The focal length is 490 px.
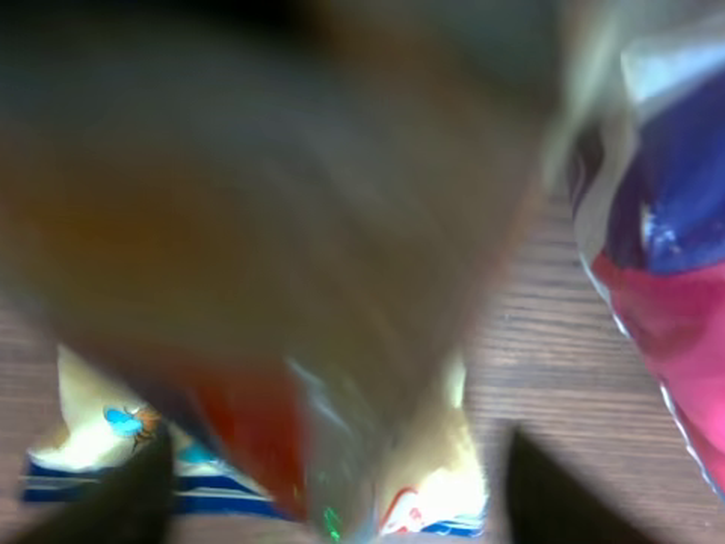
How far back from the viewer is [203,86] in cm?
9.1

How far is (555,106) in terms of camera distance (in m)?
0.094

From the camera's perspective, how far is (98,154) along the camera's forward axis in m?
0.100

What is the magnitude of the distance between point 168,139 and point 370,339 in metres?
0.068

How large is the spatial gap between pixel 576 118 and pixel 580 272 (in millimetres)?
39

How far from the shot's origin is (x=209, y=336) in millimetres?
125

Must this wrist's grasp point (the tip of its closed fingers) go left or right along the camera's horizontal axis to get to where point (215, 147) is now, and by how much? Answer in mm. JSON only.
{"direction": "left", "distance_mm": 23}

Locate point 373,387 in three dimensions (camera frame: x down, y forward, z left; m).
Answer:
(0.032, 0.135, -0.003)

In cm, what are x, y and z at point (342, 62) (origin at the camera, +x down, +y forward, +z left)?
(-3.7, 8.8, 0.4)

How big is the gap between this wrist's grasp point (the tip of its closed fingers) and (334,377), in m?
0.037

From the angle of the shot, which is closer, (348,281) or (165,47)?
(165,47)

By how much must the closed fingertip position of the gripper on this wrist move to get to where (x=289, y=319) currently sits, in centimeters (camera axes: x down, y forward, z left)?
(-2.2, 3.0, 1.2)

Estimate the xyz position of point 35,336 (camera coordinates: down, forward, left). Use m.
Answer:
(0.019, 0.141, 0.099)

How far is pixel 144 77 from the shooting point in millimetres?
91

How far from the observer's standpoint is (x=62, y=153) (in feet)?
0.332

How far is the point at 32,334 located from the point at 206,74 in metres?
0.103

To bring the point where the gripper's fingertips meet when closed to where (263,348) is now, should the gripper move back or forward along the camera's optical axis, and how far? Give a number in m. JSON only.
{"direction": "forward", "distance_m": 0.032}

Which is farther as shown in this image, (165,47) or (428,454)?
(428,454)

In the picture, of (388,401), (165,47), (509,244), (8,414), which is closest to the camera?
(165,47)

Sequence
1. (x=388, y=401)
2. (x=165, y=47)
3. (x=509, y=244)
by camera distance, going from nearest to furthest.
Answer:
(x=165, y=47), (x=509, y=244), (x=388, y=401)

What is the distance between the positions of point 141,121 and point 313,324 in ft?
0.202

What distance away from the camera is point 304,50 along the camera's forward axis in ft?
0.285

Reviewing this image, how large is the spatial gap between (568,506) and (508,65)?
0.072m

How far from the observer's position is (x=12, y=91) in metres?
0.094

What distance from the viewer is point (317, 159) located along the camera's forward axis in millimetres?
99

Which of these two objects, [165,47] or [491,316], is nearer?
[165,47]

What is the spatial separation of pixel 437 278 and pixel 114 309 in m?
0.083
